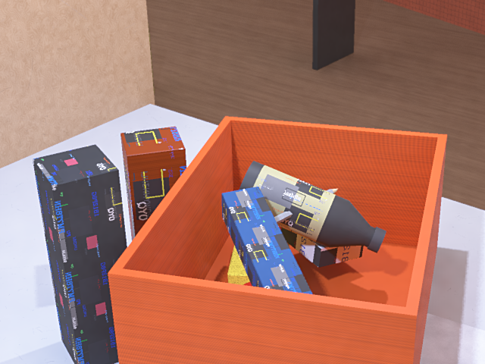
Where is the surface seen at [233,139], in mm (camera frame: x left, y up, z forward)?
(12, 59, 1177)

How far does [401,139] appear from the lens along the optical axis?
43.67 inches

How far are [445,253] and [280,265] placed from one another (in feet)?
1.145

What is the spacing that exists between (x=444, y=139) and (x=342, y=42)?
10.694 ft

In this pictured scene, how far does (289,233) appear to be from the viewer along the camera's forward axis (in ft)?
3.670

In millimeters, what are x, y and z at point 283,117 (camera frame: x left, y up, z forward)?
(-178, 280, 3673)

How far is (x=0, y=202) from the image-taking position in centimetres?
133.2

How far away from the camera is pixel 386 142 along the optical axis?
1.117m

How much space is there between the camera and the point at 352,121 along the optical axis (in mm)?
3606

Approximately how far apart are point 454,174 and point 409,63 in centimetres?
121.0

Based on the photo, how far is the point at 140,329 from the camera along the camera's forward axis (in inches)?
33.82

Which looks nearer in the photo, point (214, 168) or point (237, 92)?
point (214, 168)

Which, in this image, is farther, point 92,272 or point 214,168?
point 214,168

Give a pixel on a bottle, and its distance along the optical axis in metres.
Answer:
(313, 210), 1.031 metres

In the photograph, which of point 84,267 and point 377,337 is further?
point 84,267

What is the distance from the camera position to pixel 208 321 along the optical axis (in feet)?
2.722

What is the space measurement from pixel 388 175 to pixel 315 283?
175 millimetres

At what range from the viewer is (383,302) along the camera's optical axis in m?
1.061
